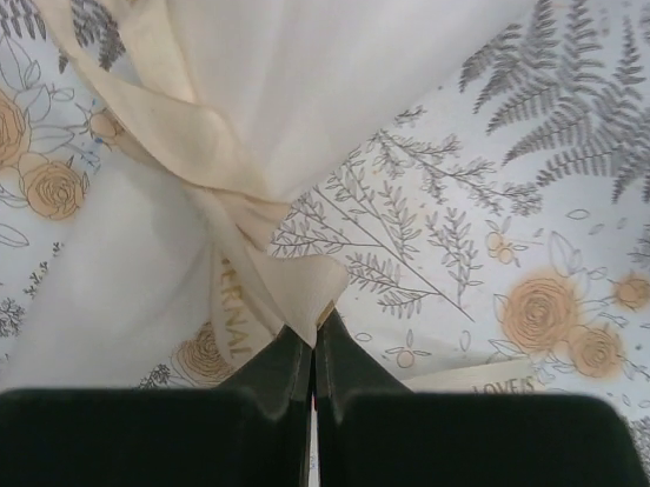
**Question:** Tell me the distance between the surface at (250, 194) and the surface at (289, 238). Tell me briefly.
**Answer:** A straight line from the surface at (250, 194) to the surface at (289, 238) would be 68mm long.

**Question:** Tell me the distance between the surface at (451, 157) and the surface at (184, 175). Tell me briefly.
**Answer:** A straight line from the surface at (451, 157) to the surface at (184, 175) would be 138mm long.

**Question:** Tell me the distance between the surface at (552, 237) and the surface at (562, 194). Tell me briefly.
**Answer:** A straight line from the surface at (552, 237) to the surface at (562, 194) would be 23mm long.

